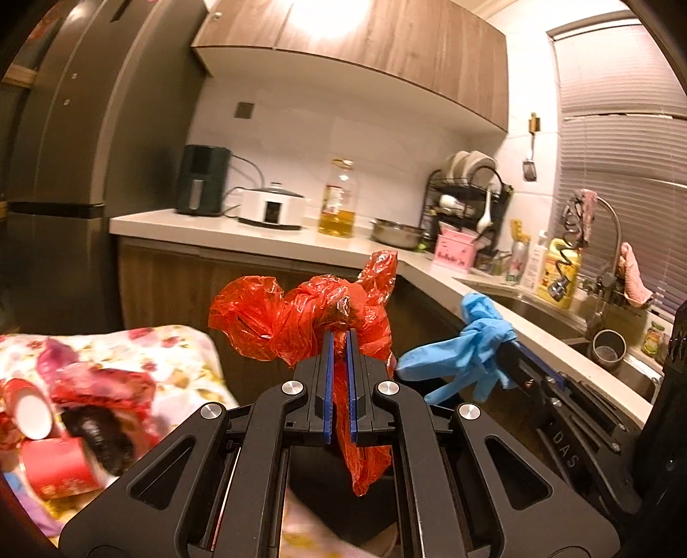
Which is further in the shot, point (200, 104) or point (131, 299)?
point (200, 104)

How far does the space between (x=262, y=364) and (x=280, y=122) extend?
110.9 cm

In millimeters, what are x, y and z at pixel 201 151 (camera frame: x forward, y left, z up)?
(889, 575, 504)

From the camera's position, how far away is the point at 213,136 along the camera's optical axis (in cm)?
107.3

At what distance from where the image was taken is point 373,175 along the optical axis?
129.7cm

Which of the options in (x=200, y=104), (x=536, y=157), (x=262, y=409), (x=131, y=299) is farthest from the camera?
(x=200, y=104)

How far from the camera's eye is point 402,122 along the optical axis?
1233mm

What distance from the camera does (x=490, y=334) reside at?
152 mm

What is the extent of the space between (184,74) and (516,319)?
55.84 inches

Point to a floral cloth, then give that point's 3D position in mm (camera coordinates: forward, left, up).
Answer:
(180,344), at (394, 285, -126)

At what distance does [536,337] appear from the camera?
0.327 metres

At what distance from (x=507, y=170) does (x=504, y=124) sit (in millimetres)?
257

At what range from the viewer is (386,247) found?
3.648 ft

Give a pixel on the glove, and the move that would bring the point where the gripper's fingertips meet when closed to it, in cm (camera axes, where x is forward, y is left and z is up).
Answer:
[468,352], offset (1.9, -8.3, -1.6)

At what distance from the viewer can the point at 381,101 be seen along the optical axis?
3.721 ft

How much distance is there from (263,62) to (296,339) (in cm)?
123.0

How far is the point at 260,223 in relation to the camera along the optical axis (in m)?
0.953

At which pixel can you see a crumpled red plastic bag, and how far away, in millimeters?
(301, 318), 132 millimeters

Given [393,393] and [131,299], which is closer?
[393,393]

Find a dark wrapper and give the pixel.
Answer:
[103,434]

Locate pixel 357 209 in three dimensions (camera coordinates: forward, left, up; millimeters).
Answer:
(1327, -89, 330)
